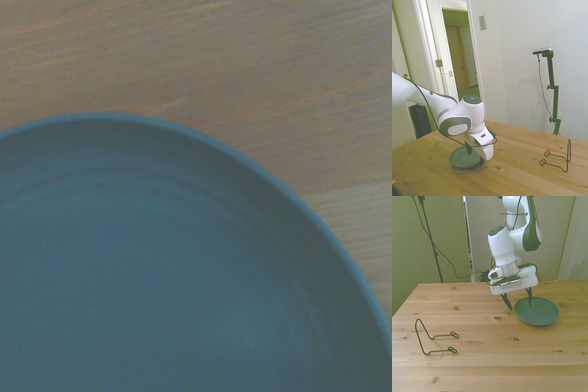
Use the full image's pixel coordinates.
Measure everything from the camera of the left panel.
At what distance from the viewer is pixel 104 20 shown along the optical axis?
0.208 metres

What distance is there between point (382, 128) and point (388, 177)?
16 mm

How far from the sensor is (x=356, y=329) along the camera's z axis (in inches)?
6.26

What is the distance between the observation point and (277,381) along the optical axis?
0.543ft

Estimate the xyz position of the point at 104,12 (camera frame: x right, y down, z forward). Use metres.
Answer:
(-0.036, -0.073, 0.209)

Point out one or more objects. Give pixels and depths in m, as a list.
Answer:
- plate (128, 284): 0.185 m

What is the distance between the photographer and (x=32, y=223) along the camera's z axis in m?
0.198

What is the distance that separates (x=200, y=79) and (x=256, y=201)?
0.053 metres

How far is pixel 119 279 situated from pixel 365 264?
83 mm

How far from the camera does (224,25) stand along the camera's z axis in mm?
195

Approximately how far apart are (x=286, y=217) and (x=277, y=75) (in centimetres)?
5.2

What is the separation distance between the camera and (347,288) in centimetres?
16.1

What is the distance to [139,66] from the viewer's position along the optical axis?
201 millimetres

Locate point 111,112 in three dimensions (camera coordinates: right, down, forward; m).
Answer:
(-0.029, -0.029, 0.182)

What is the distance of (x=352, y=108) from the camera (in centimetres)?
17.8
